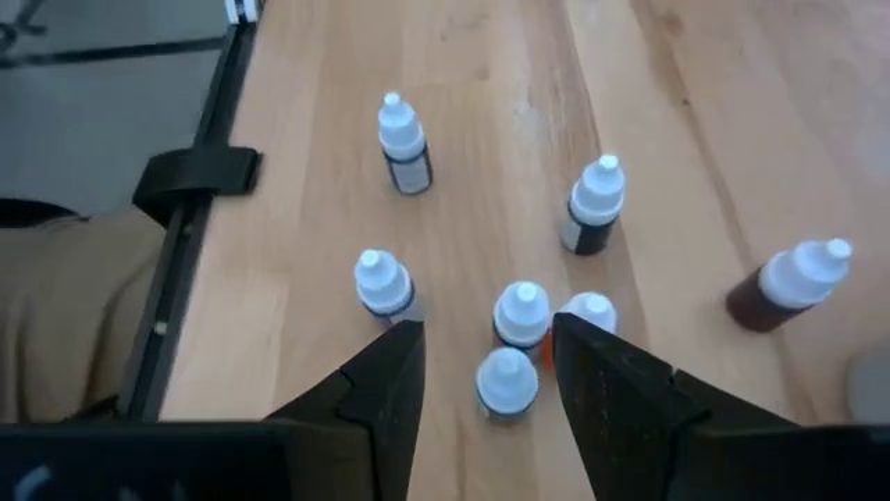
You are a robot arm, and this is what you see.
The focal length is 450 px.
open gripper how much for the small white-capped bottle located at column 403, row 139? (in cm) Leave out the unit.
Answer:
1.8
